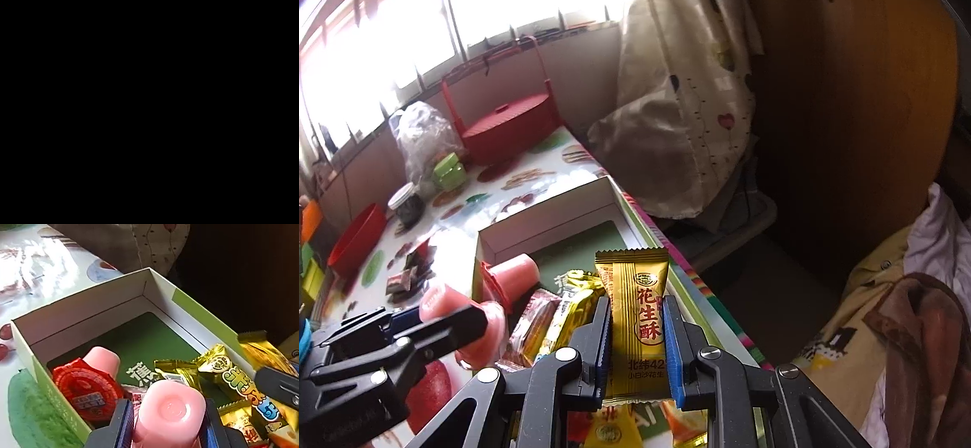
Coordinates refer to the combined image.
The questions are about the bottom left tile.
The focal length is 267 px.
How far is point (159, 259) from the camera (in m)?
0.629
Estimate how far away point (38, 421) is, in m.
0.164
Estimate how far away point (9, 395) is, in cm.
16.9
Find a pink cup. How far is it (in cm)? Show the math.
Pixel: (169, 429)
Endpoints: (134, 429), (199, 439)
Span in the image = √((199 − 134)² + (439 − 429)²) = 66 px
True span ≈ 2.5 cm
Distance = focal length × true span / span in the image = 267 × 2.5 / 66 = 10.1 cm
